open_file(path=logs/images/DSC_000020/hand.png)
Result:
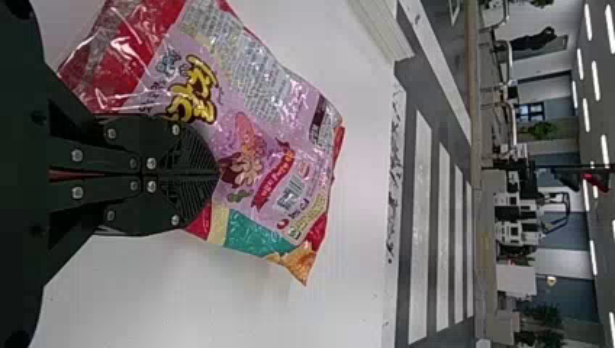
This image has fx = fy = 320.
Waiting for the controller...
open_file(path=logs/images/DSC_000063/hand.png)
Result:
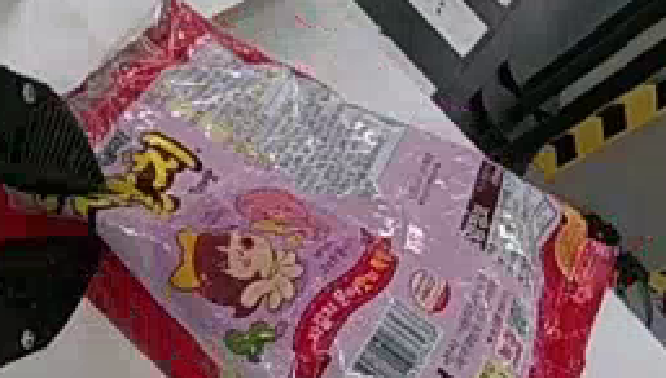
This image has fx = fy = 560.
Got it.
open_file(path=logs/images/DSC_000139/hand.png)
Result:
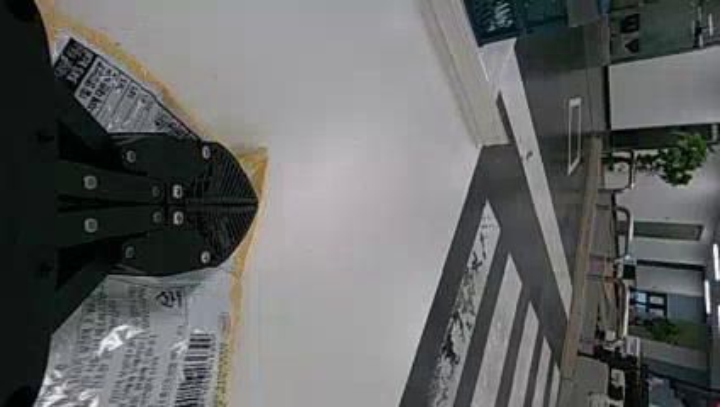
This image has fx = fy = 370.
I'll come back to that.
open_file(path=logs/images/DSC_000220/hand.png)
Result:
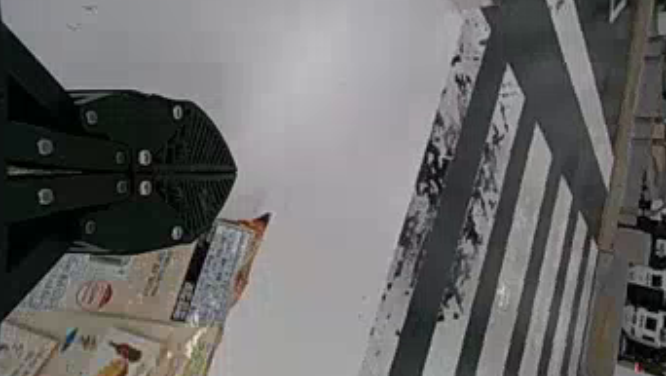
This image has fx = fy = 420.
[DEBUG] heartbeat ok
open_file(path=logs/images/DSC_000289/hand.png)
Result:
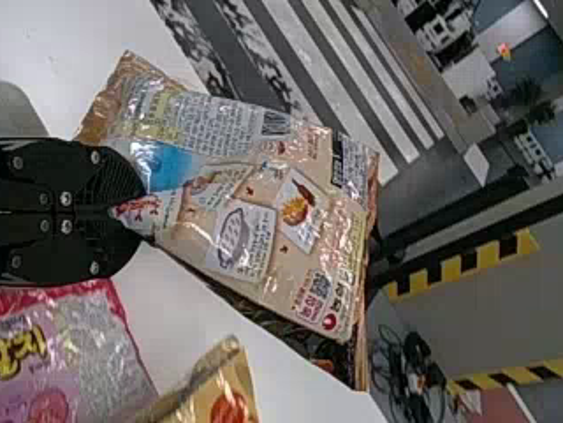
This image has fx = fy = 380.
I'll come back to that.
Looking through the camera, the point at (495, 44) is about 39 feet away.
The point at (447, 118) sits 20 feet from the camera.
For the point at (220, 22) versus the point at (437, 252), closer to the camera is the point at (437, 252).
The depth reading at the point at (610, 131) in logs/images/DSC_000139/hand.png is 30 feet.
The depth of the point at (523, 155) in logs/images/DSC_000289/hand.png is 40 feet.
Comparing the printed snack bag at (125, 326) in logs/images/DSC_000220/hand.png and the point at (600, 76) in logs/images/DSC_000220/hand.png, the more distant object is the point at (600, 76) in logs/images/DSC_000220/hand.png.
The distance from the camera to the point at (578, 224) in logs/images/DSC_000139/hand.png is 20 feet.
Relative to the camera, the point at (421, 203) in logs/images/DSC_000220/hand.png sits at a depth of 7 feet.
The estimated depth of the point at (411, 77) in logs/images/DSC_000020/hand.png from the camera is 10 feet.
